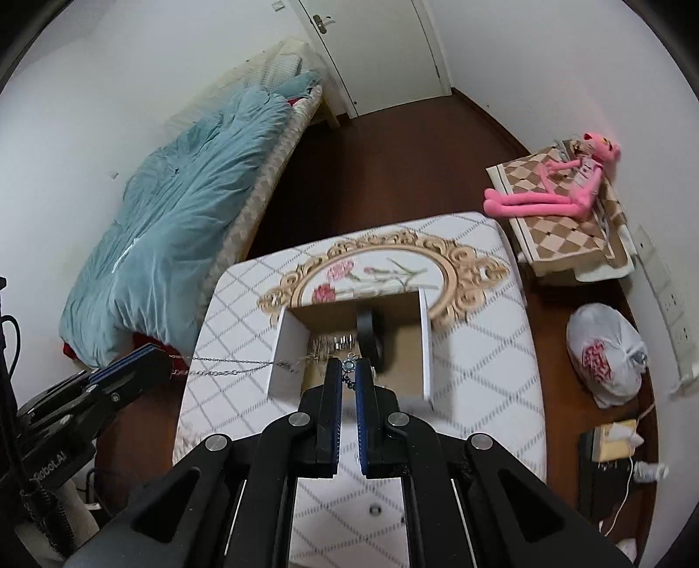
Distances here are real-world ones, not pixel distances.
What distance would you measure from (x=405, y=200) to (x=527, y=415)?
1100mm

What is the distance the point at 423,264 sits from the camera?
38.4 centimetres

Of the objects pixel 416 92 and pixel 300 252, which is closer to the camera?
pixel 300 252

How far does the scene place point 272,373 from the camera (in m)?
0.298

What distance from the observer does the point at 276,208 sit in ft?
5.043

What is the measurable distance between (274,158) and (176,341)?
0.771m

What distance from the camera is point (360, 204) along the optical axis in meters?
1.258

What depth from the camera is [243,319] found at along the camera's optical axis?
0.467 metres

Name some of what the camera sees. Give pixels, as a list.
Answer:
- silver necklace (227, 361)

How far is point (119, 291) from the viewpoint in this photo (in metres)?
0.434

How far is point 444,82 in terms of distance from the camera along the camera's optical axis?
1.611 meters

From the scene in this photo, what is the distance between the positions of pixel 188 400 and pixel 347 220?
3.376 feet

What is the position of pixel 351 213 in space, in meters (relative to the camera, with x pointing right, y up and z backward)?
(0.020, 0.396, -1.244)

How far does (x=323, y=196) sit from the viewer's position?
1.414m

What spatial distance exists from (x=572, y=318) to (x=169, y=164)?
236.3cm

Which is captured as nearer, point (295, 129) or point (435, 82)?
point (295, 129)

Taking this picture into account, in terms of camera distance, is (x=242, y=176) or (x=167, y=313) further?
(x=242, y=176)

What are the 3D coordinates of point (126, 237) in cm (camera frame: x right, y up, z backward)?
(-117.2, 31.8, -104.2)
